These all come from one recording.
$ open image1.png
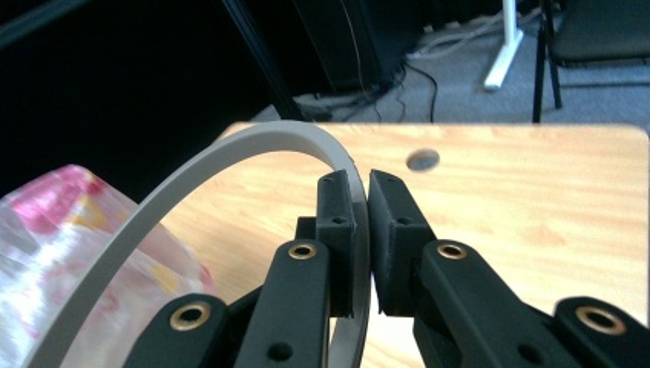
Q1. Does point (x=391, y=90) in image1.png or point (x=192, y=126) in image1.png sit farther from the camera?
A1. Point (x=391, y=90) in image1.png

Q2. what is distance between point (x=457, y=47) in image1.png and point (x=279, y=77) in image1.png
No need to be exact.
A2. 1.0 meters

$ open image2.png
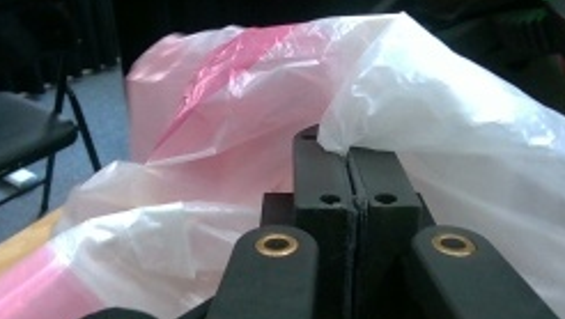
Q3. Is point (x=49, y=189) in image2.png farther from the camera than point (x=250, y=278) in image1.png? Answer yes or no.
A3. Yes

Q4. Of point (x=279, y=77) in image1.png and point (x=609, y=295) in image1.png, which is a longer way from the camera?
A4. Point (x=279, y=77) in image1.png

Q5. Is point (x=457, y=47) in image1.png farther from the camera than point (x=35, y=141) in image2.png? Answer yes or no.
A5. Yes

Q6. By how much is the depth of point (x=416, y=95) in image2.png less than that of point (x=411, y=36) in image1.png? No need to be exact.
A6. 1.9 meters

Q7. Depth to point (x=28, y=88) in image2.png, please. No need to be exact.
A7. 2.3 meters

